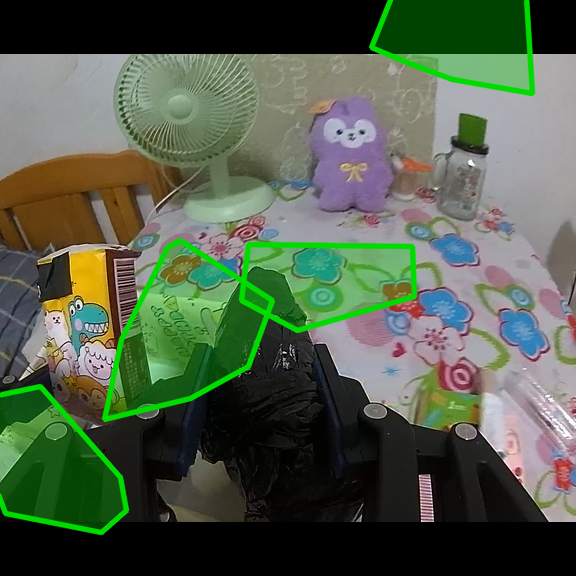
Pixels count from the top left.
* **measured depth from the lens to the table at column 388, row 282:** 37.2 centimetres
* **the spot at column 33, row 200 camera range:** 67.9 centimetres
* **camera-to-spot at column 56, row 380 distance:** 10.8 centimetres
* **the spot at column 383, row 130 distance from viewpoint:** 48.7 centimetres
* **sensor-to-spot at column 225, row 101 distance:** 35.2 centimetres
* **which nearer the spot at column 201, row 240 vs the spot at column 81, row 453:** the spot at column 81, row 453
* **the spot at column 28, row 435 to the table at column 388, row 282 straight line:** 40.1 centimetres
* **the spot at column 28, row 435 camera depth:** 14.4 centimetres
